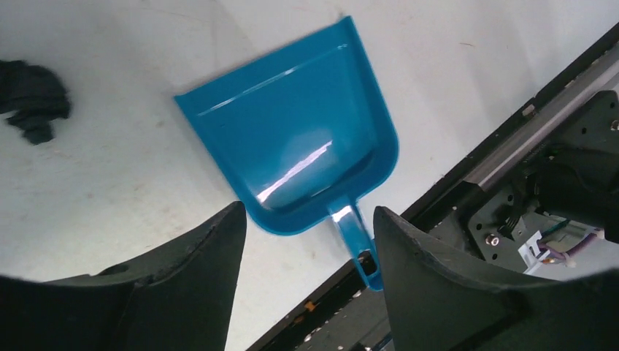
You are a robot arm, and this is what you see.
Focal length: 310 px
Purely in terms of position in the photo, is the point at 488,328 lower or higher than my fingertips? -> lower
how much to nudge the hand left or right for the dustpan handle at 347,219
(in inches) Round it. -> right: 1 in
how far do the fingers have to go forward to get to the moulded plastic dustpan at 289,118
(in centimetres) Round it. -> 9 cm
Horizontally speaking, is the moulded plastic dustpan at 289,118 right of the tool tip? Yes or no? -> no
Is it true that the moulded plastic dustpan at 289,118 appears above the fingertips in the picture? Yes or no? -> yes
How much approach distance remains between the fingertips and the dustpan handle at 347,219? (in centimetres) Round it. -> 4 cm
